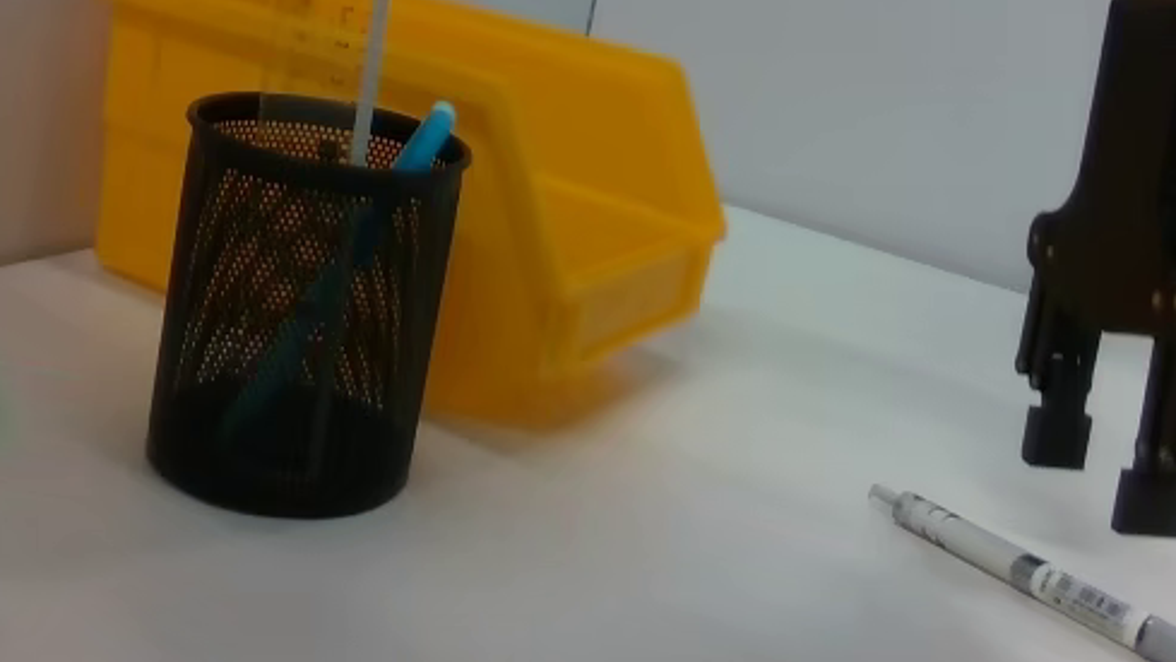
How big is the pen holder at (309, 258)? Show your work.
True size ~ 12.4 cm
Opposite edges: (266, 513), (334, 104)
Apparent size = sqrt((334 - 266)**2 + (513 - 104)**2) = 415 px
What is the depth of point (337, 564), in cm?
39.4
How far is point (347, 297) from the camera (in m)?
0.403
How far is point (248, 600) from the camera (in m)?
0.370
